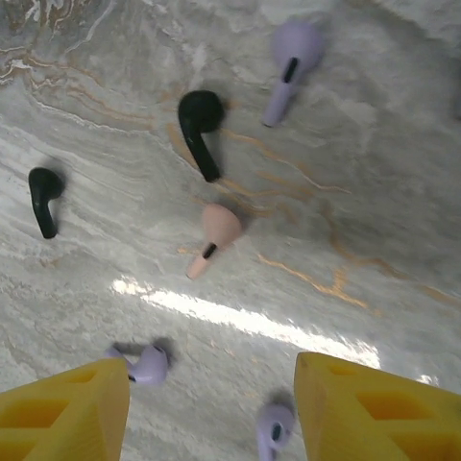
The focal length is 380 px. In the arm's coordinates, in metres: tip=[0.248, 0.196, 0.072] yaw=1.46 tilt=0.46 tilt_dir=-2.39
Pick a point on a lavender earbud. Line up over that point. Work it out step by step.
Lavender earbud: at (298, 43)
Spot straight below the gripper: (262, 298)
Gap right in the picture ≈ 0.015 m
Gap up in the picture ≈ 0.088 m
Picture right, in the arm's axes = (cos(yaw), sin(yaw)) = (cos(1.46), sin(1.46)) = (0.111, 0.994)
Picture up, in the arm's axes = (-sin(yaw), cos(yaw)) = (-0.994, 0.111)
Move = gap right × picture right + gap up × picture up = 0.015 × (0.111, 0.994) + 0.088 × (-0.994, 0.111) = (-0.086, 0.025) m
Target = tip + move = (0.248, 0.196) + (-0.086, 0.025) = (0.162, 0.221) m
Length of the move = √((-0.086)² + 0.025²) = 0.090 m
Already lined up (within 0.02 m)? 0.090 ≥ 0.02, so no
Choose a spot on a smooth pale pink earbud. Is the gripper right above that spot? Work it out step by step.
Smooth pale pink earbud: at (221, 225)
Spot straight below the gripper: (262, 298)
Gap right in the picture ≈ -0.013 m
Gap up in the picture ≈ 0.030 m
Picture right, in the arm's axes = (cos(yaw), sin(yaw)) = (cos(1.46), sin(1.46)) = (0.111, 0.994)
Picture up, in the arm's axes = (-sin(yaw), cos(yaw)) = (-0.994, 0.111)
Move = gap right × picture right + gap up × picture up = -0.013 × (0.111, 0.994) + 0.030 × (-0.994, 0.111) = (-0.031, -0.010) m
Target = tip + move = (0.248, 0.196) + (-0.031, -0.010) = (0.217, 0.186) m
Length of the move = √((-0.031)² + (-0.010)²) = 0.033 m
Lined up (within 0.02 m)? 0.033 ≥ 0.02, so no
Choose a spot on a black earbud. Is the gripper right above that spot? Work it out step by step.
Black earbud: at (200, 108)
Spot straight below the gripper: (262, 298)
Gap right in the picture ≈ -0.019 m
Gap up in the picture ≈ 0.072 m
Picture right, in the arm's axes = (cos(yaw), sin(yaw)) = (cos(1.46), sin(1.46)) = (0.111, 0.994)
Picture up, in the arm's axes = (-sin(yaw), cos(yaw)) = (-0.994, 0.111)
Move = gap right × picture right + gap up × picture up = -0.019 × (0.111, 0.994) + 0.072 × (-0.994, 0.111) = (-0.074, -0.011) m
Target = tip + move = (0.248, 0.196) + (-0.074, -0.011) = (0.174, 0.185) m
Length of the move = √((-0.074)² + (-0.011)²) = 0.075 m
Lined up (within 0.02 m)? 0.075 ≥ 0.02, so no
